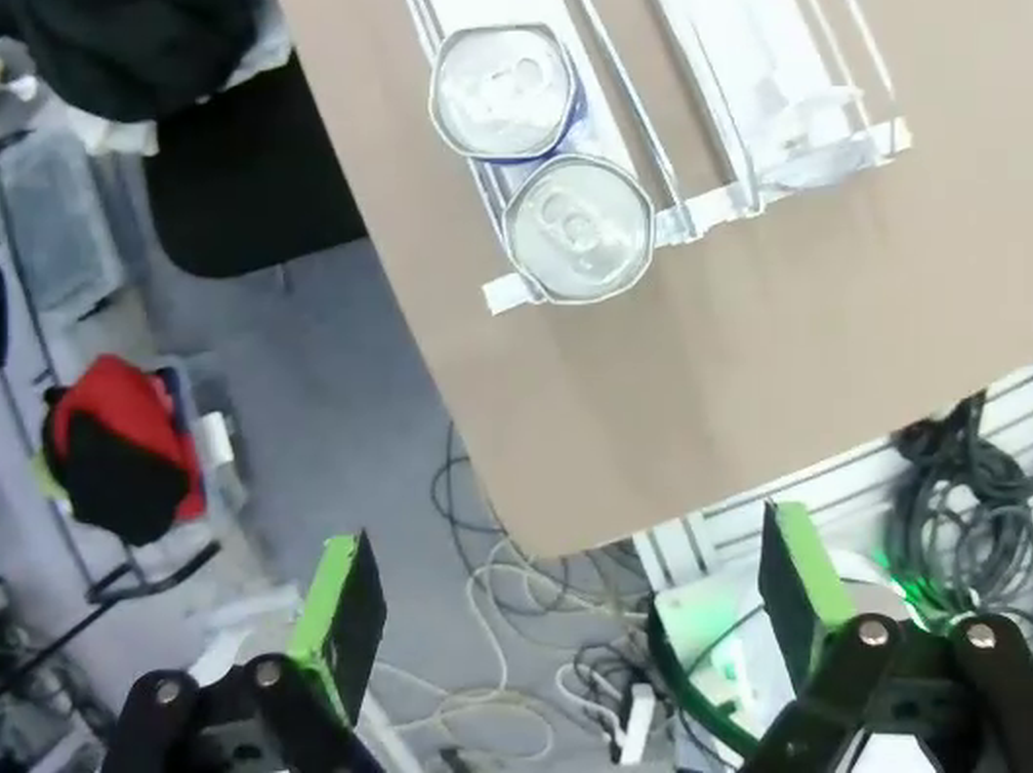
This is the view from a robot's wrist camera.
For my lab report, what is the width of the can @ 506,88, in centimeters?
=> 5.3 centimeters
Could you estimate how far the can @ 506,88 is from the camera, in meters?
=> 0.230 meters
